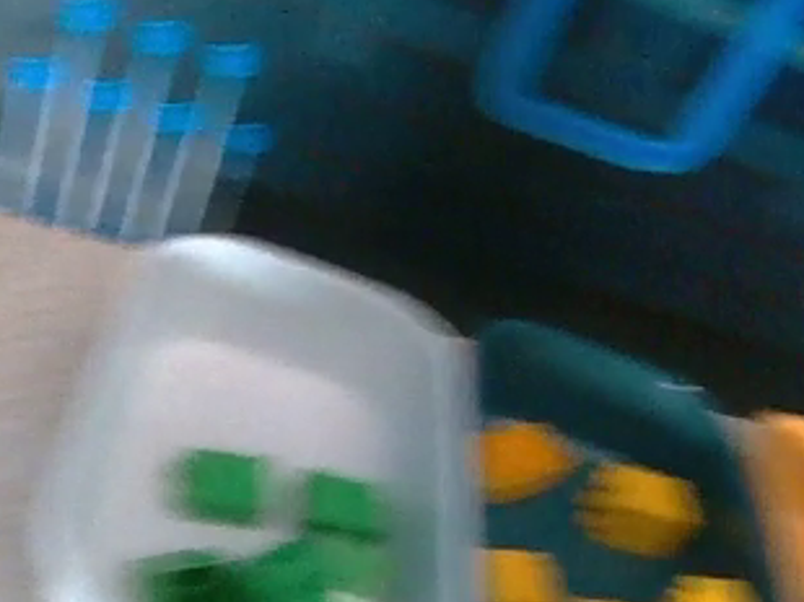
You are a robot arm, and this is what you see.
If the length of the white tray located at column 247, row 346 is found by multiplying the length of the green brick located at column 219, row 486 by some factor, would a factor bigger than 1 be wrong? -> no
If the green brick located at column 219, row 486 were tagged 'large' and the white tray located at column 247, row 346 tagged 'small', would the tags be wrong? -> yes
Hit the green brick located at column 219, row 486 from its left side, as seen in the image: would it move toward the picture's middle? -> yes
